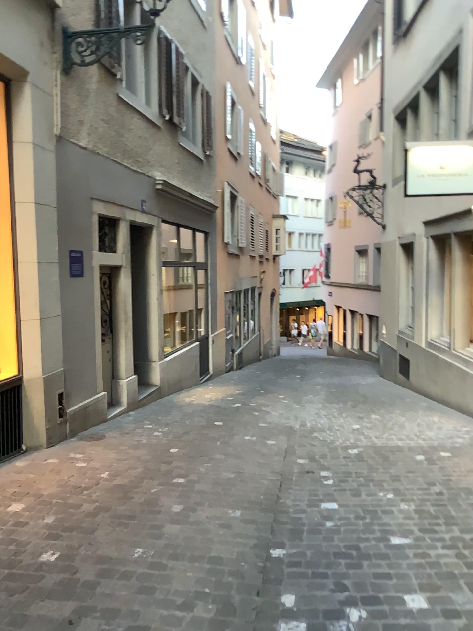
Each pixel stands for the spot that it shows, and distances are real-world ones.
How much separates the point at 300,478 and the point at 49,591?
2.18m

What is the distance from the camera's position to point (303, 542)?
2.99 meters

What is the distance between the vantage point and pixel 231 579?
2.57m

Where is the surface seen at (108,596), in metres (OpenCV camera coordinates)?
(-0.58, 1.32, 2.38)

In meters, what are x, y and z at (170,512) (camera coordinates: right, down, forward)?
(-0.42, 1.31, 3.34)

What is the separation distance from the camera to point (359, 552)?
9.38 feet

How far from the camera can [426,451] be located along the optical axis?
4.76 meters

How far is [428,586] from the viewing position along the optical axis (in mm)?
2500

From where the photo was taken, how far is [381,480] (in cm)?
400

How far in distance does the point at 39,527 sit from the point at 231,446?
7.25 ft

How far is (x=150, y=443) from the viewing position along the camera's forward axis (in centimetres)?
495

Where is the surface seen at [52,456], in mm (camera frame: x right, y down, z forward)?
(-1583, 1269, 4496)

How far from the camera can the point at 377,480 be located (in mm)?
4004

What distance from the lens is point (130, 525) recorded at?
124 inches
